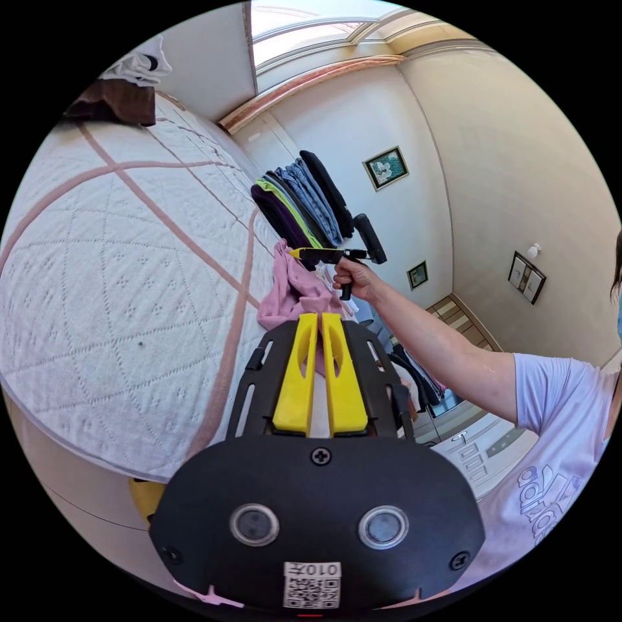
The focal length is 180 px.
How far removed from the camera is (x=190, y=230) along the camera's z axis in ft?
0.470

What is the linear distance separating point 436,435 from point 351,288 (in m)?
3.703

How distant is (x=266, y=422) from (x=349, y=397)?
3.5cm

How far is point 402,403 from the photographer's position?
0.066 metres

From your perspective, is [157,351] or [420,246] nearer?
[157,351]

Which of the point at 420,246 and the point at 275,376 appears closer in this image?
the point at 275,376

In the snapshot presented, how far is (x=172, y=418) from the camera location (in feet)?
0.260

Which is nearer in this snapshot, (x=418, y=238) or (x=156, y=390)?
(x=156, y=390)

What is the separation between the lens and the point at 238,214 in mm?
315

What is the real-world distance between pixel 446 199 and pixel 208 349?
3407mm

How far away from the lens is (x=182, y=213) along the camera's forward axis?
14.1 centimetres

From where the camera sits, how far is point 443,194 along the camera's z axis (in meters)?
1.955

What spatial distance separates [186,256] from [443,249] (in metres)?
3.728

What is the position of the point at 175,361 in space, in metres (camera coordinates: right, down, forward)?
(-0.084, 0.027, 0.091)

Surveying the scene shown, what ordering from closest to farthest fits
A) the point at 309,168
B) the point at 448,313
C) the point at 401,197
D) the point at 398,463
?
the point at 398,463 → the point at 309,168 → the point at 401,197 → the point at 448,313

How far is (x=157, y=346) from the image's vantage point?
0.083 m

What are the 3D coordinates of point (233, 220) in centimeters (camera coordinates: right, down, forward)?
(-13.5, -16.5, 26.7)

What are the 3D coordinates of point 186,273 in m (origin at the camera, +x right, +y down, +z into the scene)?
(-0.100, -0.035, 0.120)

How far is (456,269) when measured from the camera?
289.0 centimetres

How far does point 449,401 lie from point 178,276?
13.566 ft

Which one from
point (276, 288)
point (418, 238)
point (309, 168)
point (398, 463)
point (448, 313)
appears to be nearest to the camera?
point (398, 463)

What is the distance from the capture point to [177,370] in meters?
0.090

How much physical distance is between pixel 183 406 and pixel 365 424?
0.339 feet
